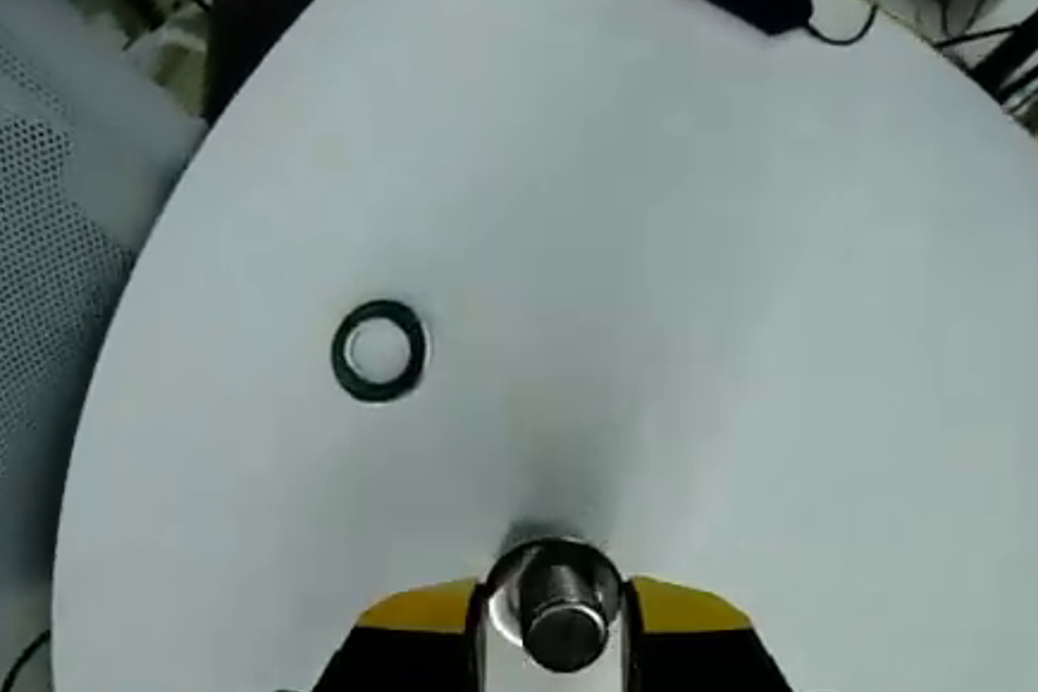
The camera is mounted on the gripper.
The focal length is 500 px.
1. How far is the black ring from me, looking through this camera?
roughly 17.1 cm
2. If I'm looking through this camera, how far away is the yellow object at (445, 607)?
roughly 9.1 cm
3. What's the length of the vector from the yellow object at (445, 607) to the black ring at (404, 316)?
roughly 10.6 cm
